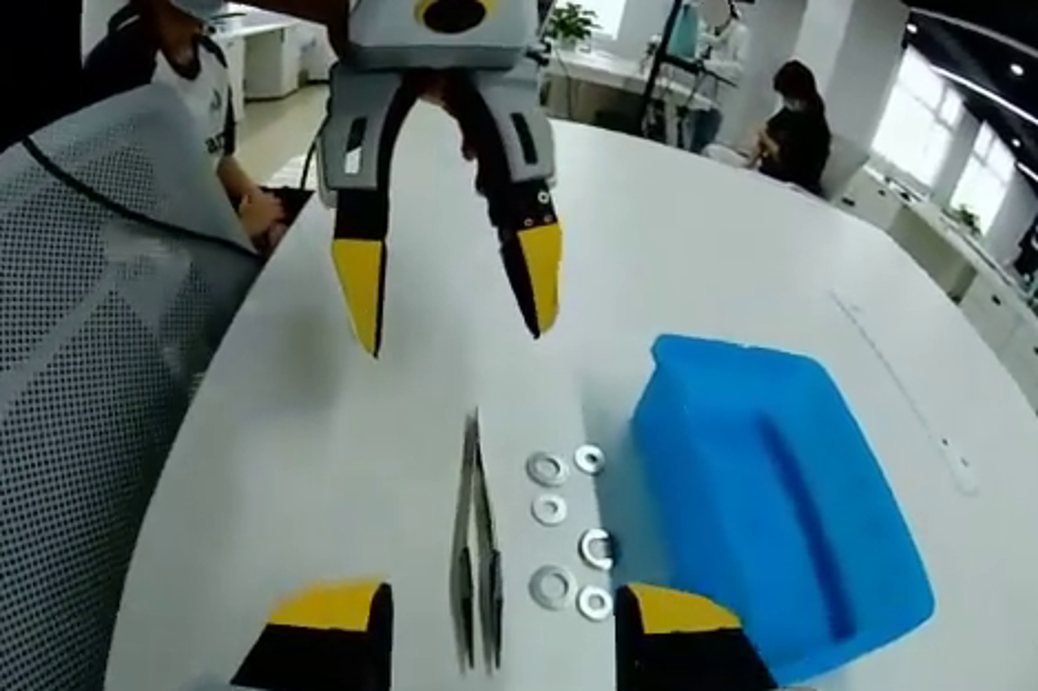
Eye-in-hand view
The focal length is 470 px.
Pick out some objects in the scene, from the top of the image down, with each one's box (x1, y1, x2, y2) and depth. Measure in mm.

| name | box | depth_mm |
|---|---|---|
| green potted plant | [544, 2, 600, 49] | 2464 |
| gray mesh chair | [821, 135, 870, 202] | 1667 |
| blue plastic bin | [633, 334, 934, 684] | 223 |
| metal tweezers | [451, 412, 502, 669] | 169 |
| metal washer | [573, 443, 604, 476] | 227 |
| metal washer | [527, 452, 569, 487] | 220 |
| metal washer | [531, 494, 567, 527] | 205 |
| metal washer | [578, 527, 615, 571] | 194 |
| metal washer | [575, 585, 613, 622] | 175 |

